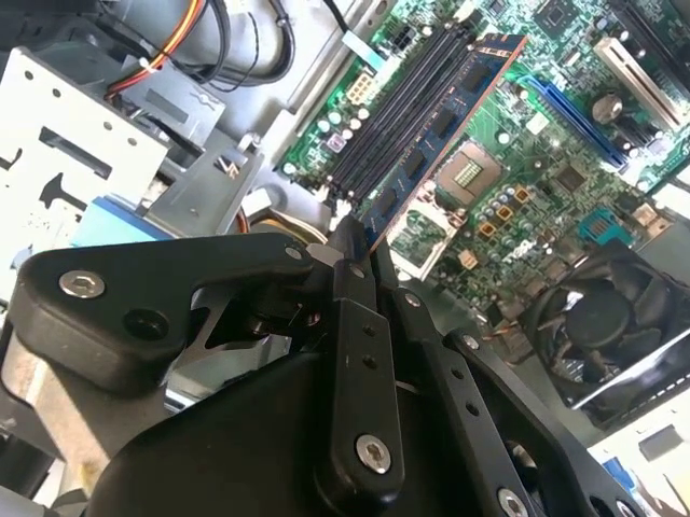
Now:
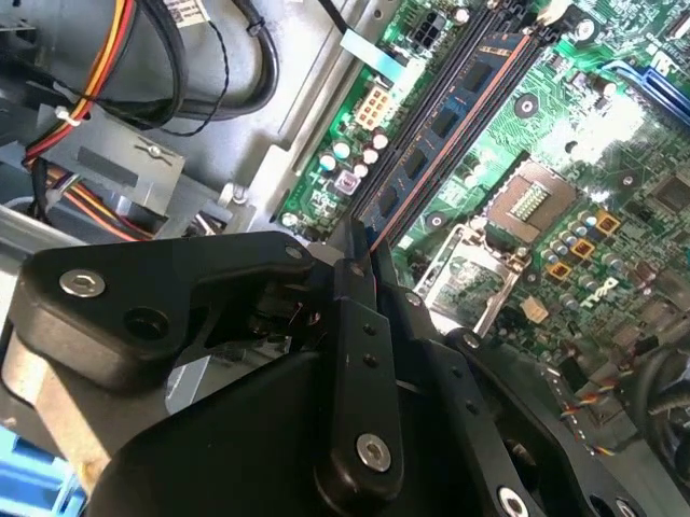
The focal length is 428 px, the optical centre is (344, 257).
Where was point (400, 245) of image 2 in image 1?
[370, 197]
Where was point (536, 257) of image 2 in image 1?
[471, 218]
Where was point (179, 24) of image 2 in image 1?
[229, 11]
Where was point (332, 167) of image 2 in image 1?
[326, 130]
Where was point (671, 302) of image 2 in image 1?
[567, 263]
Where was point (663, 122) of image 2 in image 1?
[562, 123]
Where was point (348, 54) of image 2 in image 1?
[346, 47]
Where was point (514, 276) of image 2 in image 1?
[454, 230]
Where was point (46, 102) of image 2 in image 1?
[132, 54]
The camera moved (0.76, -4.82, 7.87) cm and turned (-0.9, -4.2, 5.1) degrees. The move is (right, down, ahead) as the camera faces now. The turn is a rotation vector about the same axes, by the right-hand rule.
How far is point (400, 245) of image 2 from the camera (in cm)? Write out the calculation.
Match in image 1: (370, 197)
Lens distortion: small
Without the rotation = (370, 197) rotated by (0.9, 4.2, -5.1) degrees = (396, 186)
Parallax in y = 186 − 245 = -59 px
Pixels from centre = 186 − 257 = -71 px
Depth = (focal length × move down − pixels from centre × move ahead) / parallax = (428 × (-4.82) − (-71) × 7.87) / (-59) = (-2062.96 − (-558.77)) / (-59) = -1504.19 / (-59) = 25.5 cm
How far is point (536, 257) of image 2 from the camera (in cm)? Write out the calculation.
Match in image 1: (471, 218)
Lens distortion: small
Without the rotation = (471, 218) rotated by (0.9, 4.2, -5.1) degrees = (502, 197)
Parallax in y = 197 − 257 = -60 px
Pixels from centre = 197 − 257 = -60 px
Depth = (focal length × move down − pixels from centre × move ahead) / parallax = (428 × (-4.82) − (-60) × 7.87) / (-60) = (-2062.96 − (-472.2)) / (-60) = -1590.76 / (-60) = 26.5 cm
